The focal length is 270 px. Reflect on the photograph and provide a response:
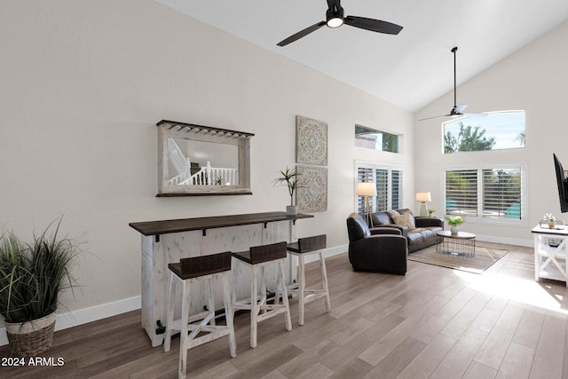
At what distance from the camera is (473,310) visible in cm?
301

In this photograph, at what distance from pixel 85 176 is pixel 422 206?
22.7 feet

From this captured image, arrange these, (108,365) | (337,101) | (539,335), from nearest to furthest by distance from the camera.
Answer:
(108,365)
(539,335)
(337,101)

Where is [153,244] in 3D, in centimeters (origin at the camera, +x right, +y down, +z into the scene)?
(-113, 47, 236)

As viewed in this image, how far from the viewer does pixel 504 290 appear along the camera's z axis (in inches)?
141

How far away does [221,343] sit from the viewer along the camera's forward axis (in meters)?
2.41

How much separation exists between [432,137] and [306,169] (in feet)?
15.5

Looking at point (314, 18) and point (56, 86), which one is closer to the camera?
point (56, 86)

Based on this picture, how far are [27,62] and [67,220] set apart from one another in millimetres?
1494

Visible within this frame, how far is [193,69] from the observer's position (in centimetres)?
349

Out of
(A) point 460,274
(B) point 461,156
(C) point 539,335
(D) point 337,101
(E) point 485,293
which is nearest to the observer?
(C) point 539,335

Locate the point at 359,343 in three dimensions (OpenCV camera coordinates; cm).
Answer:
(66, 133, 237)

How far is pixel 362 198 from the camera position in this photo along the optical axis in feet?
20.1

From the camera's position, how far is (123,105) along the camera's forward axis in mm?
2988

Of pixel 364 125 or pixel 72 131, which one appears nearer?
pixel 72 131

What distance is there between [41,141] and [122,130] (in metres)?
0.69

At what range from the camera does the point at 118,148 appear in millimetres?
2961

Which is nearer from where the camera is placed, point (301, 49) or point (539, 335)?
point (539, 335)

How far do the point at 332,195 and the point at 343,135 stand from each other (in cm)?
129

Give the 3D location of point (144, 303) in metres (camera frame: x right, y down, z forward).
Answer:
(-1.33, 1.08, 2.61)

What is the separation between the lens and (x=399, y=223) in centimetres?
593

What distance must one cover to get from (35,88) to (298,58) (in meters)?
3.55

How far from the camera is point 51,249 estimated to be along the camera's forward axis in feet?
8.01
